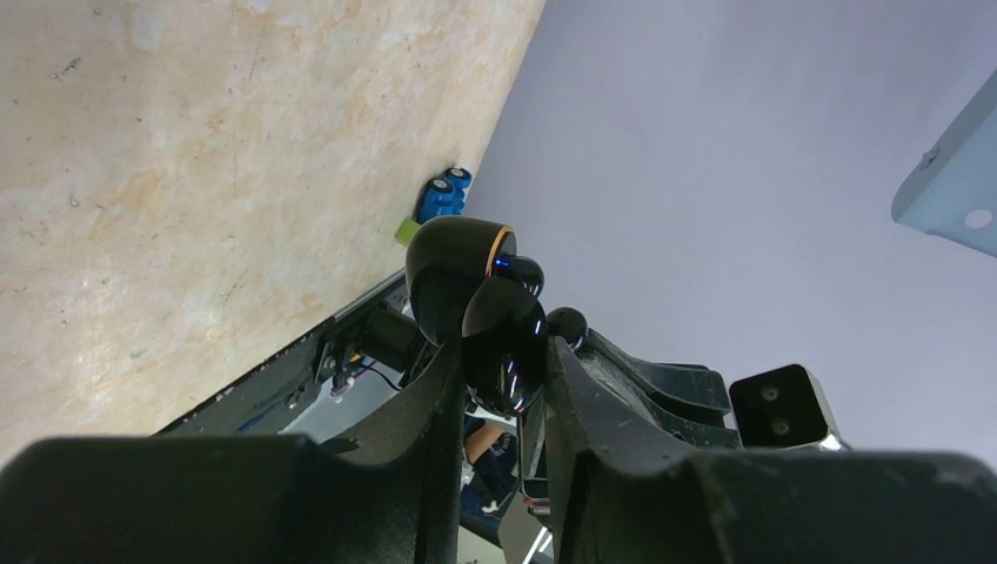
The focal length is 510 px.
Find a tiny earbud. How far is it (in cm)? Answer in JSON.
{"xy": [566, 320], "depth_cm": 17.4}
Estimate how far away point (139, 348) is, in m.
0.269
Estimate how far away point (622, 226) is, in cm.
77.7
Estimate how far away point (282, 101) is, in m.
0.280
